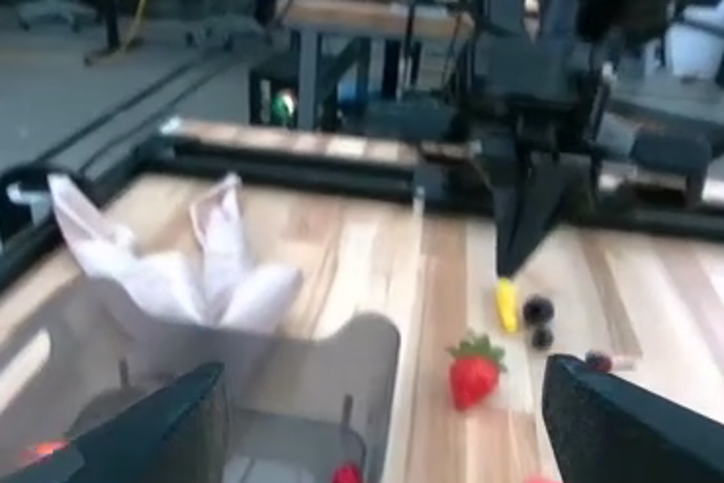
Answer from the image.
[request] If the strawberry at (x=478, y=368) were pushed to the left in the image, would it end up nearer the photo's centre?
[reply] Yes.
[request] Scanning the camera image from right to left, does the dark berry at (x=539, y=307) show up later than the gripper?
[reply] No.
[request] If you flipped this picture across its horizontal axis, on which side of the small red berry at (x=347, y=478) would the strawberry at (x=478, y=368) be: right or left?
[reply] Right.
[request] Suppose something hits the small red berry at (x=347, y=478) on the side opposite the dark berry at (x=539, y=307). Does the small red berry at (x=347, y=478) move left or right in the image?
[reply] Right.
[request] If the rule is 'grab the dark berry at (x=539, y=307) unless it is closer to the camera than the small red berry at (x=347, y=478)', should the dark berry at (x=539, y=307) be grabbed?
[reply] Yes.
